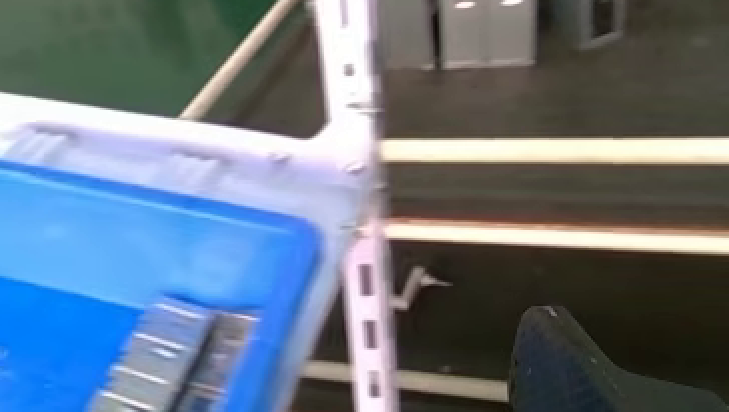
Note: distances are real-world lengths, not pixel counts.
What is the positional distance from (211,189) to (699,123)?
2.566ft

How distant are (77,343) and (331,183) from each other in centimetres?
20.3

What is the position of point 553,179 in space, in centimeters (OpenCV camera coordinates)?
(20.6, -2.7, 106.1)

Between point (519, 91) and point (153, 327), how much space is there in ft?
3.02

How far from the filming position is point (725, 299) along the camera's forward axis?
1406 millimetres

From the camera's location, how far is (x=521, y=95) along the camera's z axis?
1260mm

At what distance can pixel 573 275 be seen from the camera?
1476 millimetres

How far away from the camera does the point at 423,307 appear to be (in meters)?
1.45

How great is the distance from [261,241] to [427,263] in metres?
1.13

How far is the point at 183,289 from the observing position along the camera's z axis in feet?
1.47

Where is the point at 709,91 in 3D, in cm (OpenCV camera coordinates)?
(42.3, -14.0, 122.9)

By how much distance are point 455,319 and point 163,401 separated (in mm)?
1066

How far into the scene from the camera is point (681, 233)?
1.00 metres

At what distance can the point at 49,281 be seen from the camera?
0.47 meters

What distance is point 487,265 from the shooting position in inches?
60.34

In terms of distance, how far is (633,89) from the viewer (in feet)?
4.11

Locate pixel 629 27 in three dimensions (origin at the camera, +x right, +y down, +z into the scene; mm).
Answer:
(373, -256, 1405)
